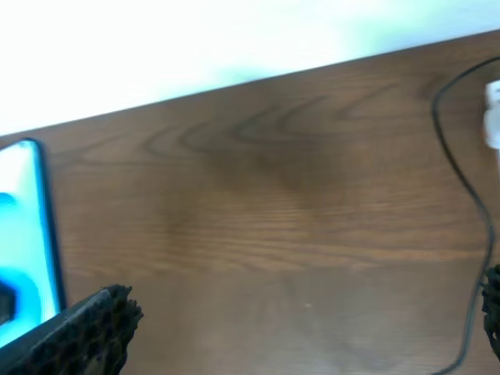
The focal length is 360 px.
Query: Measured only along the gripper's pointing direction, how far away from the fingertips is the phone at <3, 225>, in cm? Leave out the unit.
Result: 11.1
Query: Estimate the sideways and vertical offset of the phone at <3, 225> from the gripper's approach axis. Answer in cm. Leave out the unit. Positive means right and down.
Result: [-18.0, 4.7]
